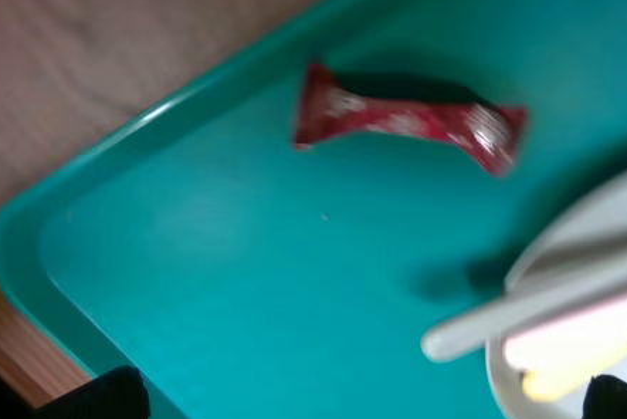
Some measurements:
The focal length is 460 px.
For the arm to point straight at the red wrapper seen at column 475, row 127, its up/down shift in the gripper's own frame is 1.3 inches up.
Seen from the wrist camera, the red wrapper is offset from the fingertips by 1.6 inches right.
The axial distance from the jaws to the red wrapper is 3.6 inches.
